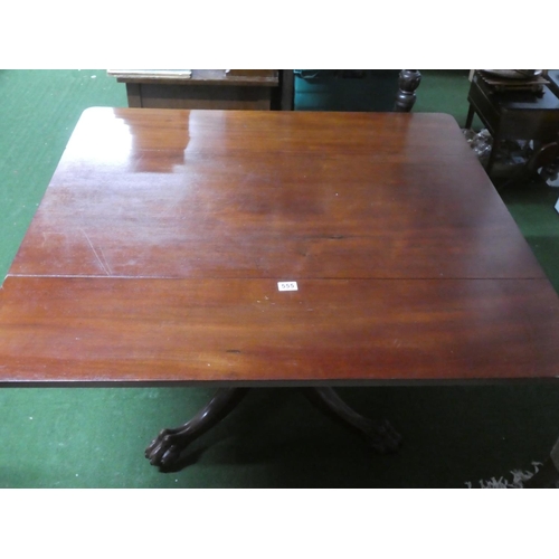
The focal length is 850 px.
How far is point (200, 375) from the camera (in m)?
1.793
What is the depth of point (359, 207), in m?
2.183
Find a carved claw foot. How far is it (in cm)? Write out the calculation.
Location: (192, 428)
Edge pixels: (150, 462), (247, 388)
Size in the image = √((247 - 150)² + (462 - 388)²) = 122 px
Real size ≈ 34.0 cm
Depth = focal length × real size / size in the image = 850 × 34.0 / 122 = 236.9 cm
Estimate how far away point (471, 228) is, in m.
2.139
